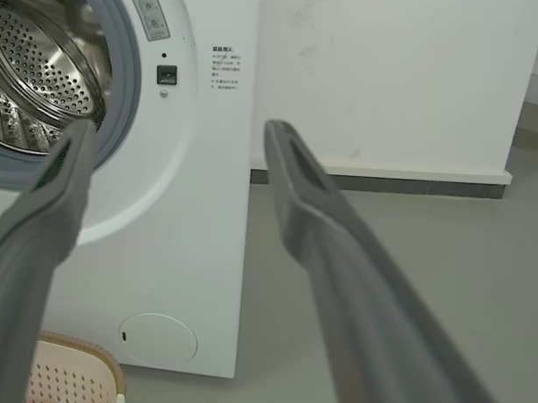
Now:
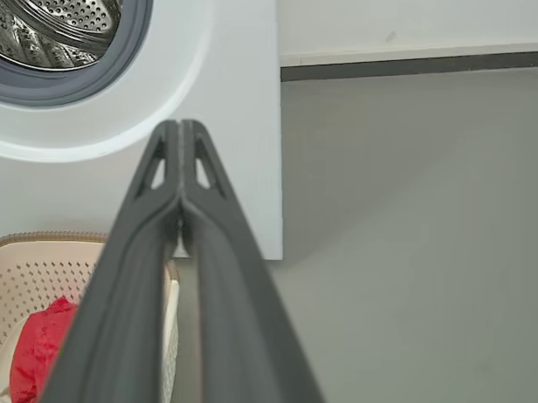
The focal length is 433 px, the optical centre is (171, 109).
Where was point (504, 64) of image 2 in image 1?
[459, 191]
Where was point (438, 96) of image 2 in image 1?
[397, 216]
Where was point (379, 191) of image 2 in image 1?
hidden
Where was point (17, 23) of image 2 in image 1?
[0, 95]
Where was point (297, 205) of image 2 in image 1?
[254, 316]
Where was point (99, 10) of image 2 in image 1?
[82, 94]
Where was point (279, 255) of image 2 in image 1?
[231, 373]
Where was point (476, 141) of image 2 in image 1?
[431, 267]
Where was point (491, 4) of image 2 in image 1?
[448, 135]
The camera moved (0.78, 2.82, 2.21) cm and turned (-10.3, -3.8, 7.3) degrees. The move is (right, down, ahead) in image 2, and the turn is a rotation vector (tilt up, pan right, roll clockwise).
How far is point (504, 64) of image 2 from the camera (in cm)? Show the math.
Match in image 1: (459, 191)
Lens distortion: too large to triangulate
Depth ≈ 103.5 cm
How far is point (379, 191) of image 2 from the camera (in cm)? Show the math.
Match in image 1: hidden, so can't triangulate
Depth ≈ 78.3 cm
